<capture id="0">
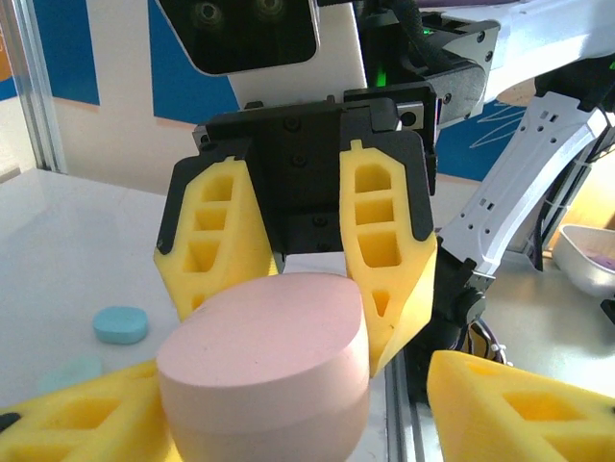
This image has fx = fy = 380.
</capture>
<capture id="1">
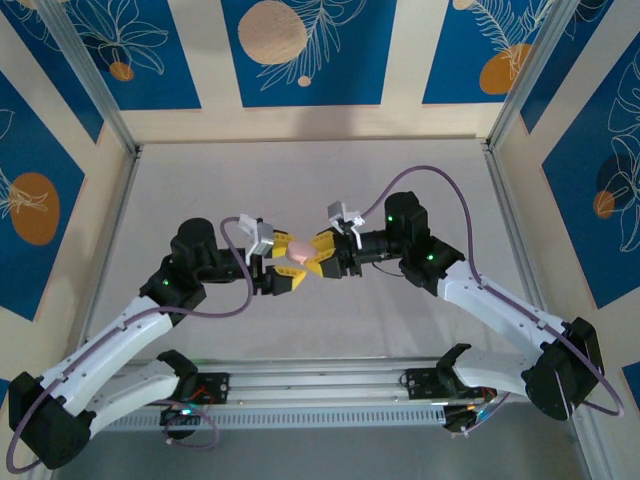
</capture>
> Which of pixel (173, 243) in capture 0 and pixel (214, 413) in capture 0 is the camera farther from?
pixel (173, 243) in capture 0
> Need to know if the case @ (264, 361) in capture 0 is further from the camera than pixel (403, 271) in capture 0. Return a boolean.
False
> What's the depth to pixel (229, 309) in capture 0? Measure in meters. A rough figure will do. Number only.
0.08
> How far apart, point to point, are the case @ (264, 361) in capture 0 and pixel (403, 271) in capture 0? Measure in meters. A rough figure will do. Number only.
0.05
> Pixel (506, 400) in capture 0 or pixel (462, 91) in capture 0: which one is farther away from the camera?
pixel (462, 91) in capture 0
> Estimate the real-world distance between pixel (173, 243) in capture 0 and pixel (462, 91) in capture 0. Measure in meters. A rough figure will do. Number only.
0.19
